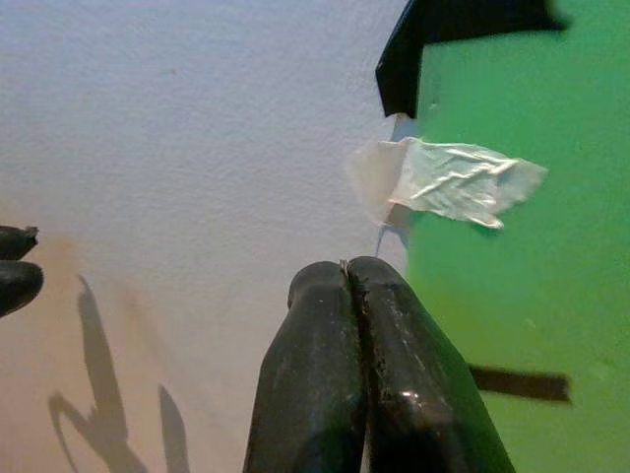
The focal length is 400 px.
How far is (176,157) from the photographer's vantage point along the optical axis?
17.7cm

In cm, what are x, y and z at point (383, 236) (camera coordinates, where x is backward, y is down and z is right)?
(-14.4, 0.2, 2.5)

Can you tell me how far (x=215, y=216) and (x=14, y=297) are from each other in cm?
11.2

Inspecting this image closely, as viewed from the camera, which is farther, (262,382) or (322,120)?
(322,120)

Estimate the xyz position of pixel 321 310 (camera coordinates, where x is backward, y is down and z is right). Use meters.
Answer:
(-0.068, 0.014, 0.001)

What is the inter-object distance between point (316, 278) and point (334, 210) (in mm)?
73

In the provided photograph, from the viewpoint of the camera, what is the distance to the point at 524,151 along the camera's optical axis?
0.103 meters

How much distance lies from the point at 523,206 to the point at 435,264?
0.029 metres

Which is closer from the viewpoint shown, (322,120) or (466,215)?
(466,215)

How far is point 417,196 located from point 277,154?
2.47 inches

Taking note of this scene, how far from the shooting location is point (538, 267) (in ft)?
0.361

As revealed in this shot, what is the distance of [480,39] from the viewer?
101 mm

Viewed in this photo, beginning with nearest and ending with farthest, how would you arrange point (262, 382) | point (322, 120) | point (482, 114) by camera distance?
point (262, 382) → point (482, 114) → point (322, 120)

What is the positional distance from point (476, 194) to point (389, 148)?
0.031 metres

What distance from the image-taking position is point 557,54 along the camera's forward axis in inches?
3.77

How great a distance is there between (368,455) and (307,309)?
24 millimetres

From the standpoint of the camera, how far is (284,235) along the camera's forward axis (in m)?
0.172

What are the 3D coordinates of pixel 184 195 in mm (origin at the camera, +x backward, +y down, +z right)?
(-185, -16, -60)

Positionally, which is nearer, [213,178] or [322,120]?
[322,120]

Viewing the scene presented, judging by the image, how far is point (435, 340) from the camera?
0.218ft

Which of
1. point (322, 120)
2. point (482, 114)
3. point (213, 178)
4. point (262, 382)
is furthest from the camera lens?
point (213, 178)

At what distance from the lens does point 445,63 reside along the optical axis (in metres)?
0.107

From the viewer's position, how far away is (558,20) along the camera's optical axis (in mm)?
93
